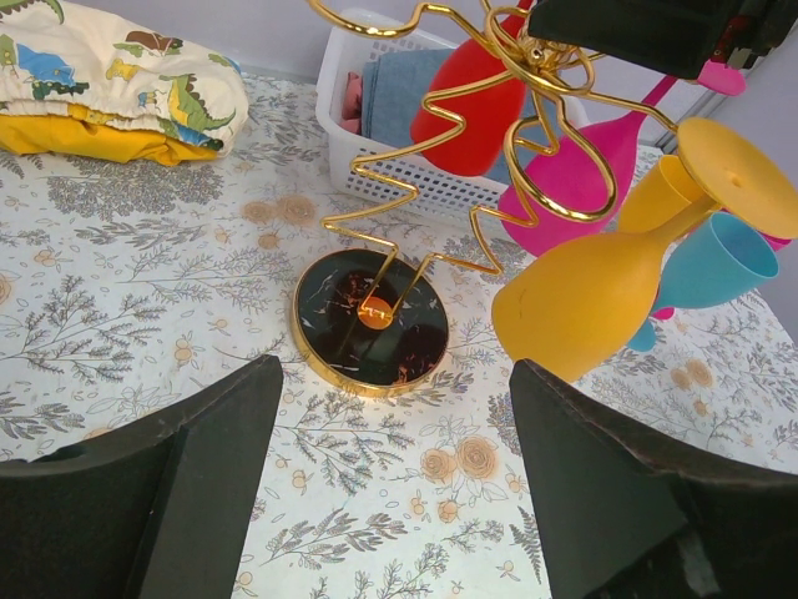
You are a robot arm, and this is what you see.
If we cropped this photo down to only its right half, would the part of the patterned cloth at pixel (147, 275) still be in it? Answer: no
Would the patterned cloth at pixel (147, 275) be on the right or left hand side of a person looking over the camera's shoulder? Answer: left
